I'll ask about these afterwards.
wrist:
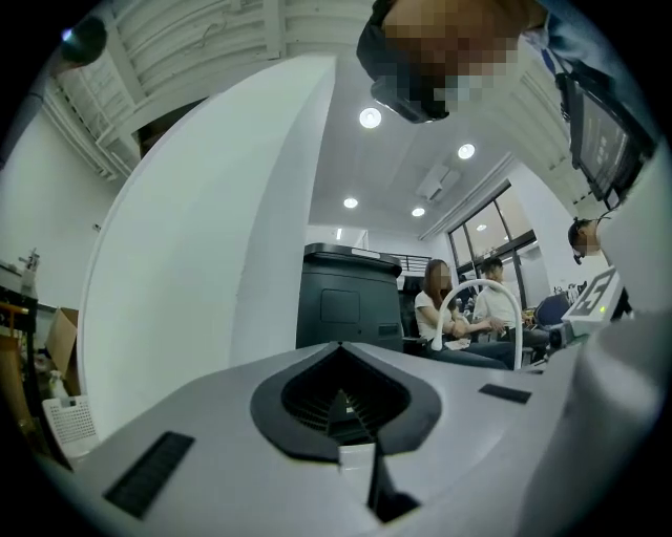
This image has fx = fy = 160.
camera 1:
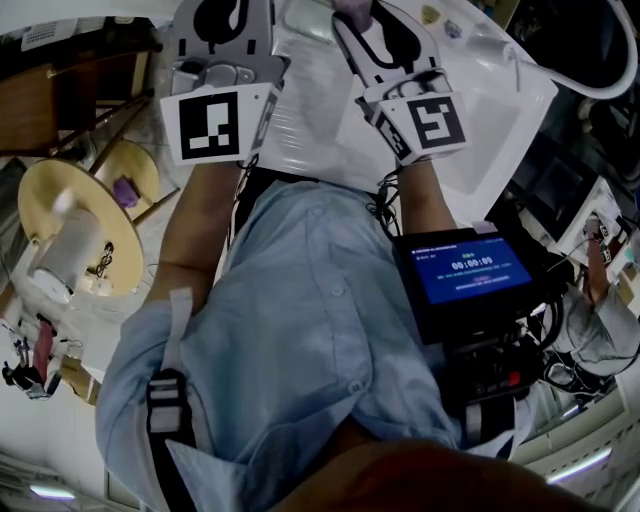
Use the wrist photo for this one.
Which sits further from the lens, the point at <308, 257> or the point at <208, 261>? The point at <308, 257>.
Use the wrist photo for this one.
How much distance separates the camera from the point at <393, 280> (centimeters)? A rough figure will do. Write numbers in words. Sixty-three centimetres.
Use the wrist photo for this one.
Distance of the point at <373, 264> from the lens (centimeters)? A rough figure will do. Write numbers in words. Fifty-nine centimetres.
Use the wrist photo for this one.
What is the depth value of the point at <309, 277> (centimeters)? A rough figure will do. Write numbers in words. Fifty-two centimetres.
